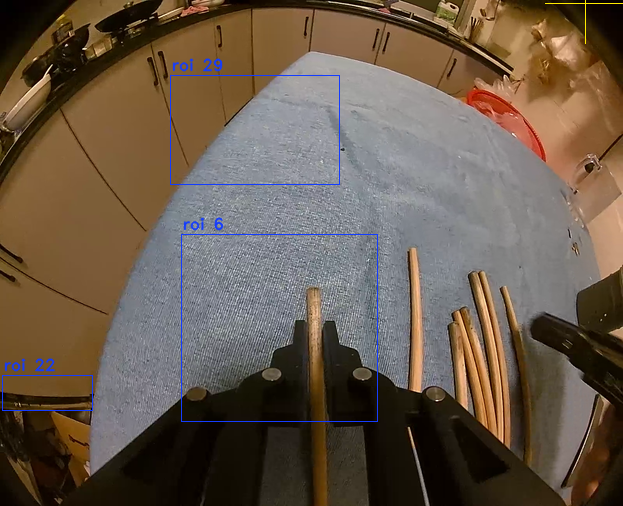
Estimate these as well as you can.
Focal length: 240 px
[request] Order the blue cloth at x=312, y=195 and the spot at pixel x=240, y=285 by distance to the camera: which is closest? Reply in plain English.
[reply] Looking at the blue cloth at x=312, y=195 and the spot at pixel x=240, y=285, the camera sits closer to the spot at pixel x=240, y=285.
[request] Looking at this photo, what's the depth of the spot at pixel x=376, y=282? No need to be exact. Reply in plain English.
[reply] In camera coordinates, the spot at pixel x=376, y=282 has a depth of 140 millimetres.
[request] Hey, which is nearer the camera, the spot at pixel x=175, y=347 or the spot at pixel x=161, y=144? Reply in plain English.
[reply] Of the spot at pixel x=175, y=347 and the spot at pixel x=161, y=144, the one in front from the camera's view is the spot at pixel x=175, y=347.
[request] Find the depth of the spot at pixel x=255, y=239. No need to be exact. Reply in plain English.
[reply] From the viewpoint of this photo, the spot at pixel x=255, y=239 is 141 millimetres away.
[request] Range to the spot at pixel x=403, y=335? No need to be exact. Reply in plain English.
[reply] From the lens, the spot at pixel x=403, y=335 is about 130 millimetres away.
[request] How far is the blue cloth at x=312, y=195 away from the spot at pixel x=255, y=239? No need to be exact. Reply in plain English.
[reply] The real-world distance between the blue cloth at x=312, y=195 and the spot at pixel x=255, y=239 is approximately 51 millimetres.
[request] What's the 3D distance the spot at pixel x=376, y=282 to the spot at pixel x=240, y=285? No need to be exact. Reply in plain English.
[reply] The segment joining the spot at pixel x=376, y=282 and the spot at pixel x=240, y=285 has a length of 80 millimetres.
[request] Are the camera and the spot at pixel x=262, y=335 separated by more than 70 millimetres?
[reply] yes
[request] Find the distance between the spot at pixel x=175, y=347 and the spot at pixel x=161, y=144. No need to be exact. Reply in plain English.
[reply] The 3D distance between the spot at pixel x=175, y=347 and the spot at pixel x=161, y=144 comes to 975 millimetres.
